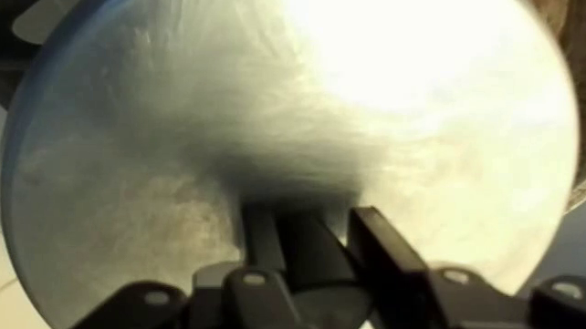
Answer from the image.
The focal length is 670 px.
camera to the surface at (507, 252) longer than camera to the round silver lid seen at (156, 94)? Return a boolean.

true

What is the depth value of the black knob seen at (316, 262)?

15.2 cm

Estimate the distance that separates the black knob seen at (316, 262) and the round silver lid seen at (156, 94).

5.2 cm

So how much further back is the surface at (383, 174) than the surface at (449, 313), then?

5.5 cm

